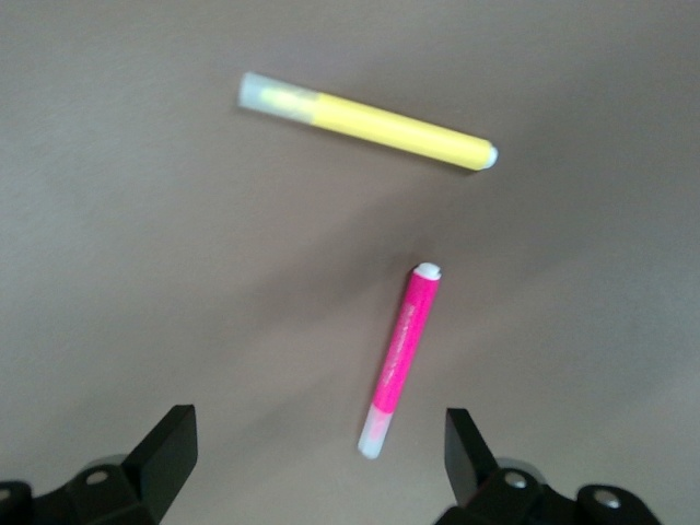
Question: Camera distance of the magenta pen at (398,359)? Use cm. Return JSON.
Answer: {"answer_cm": 25.9}

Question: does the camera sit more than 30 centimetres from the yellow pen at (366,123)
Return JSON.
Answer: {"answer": false}

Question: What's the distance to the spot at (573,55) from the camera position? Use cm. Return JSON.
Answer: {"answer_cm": 22.2}

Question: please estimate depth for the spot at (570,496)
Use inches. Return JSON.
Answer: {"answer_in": 12.8}

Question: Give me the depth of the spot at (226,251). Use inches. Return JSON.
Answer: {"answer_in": 9.0}

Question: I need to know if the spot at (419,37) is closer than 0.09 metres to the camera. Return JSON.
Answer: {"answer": false}

